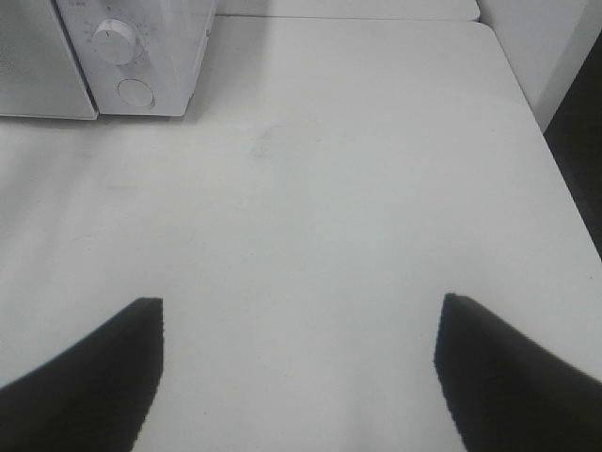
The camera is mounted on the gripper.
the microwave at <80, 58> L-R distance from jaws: left: 0.21 m
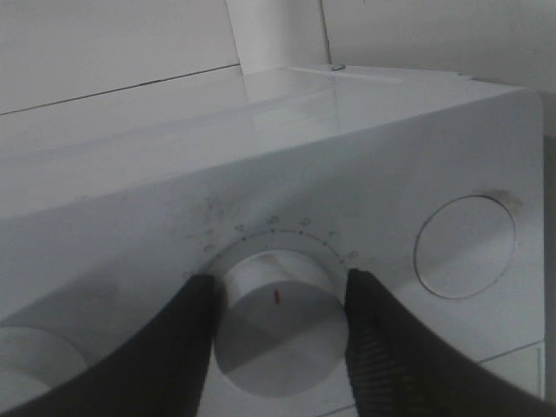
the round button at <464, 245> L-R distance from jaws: right: 0.06 m
